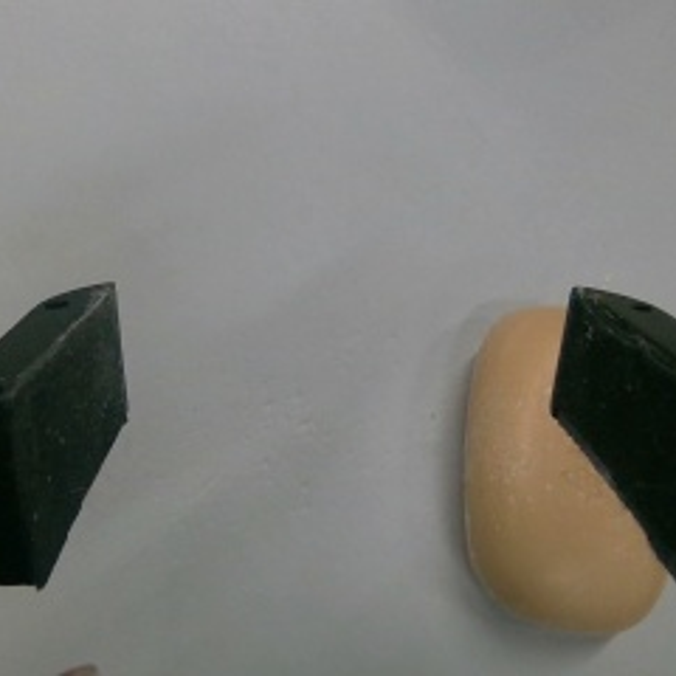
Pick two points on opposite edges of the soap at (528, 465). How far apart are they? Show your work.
Real span ≈ 8.2 cm
Edge pixels: (482, 344), (591, 631)
Span in pixels = √((591 − 482)² + (631 − 344)²) = 307 px
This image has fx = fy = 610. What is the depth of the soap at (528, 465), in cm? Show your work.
Distance from the camera = focal length × real span ÷ span in pixels = 610 × 8.2 ÷ 307 = 16.3 cm
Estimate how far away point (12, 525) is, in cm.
7.4
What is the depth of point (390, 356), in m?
0.199
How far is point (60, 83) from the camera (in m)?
0.225
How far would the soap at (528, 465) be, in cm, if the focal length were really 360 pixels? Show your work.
Distance from the camera = focal length × real span ÷ span in pixels = 360 × 8.2 ÷ 307 = 9.6 cm
